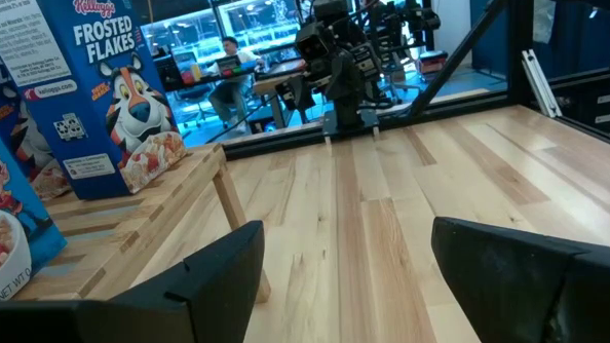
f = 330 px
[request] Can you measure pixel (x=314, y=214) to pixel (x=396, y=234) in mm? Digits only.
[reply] 134
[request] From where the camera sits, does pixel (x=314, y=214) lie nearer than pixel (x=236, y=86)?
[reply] yes
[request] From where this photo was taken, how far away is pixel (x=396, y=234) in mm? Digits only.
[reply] 399
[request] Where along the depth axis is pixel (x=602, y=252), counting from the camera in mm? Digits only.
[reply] 56
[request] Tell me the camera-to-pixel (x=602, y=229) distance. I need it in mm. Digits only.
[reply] 325
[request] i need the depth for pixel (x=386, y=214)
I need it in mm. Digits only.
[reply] 446
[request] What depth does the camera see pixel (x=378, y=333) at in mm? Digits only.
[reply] 278
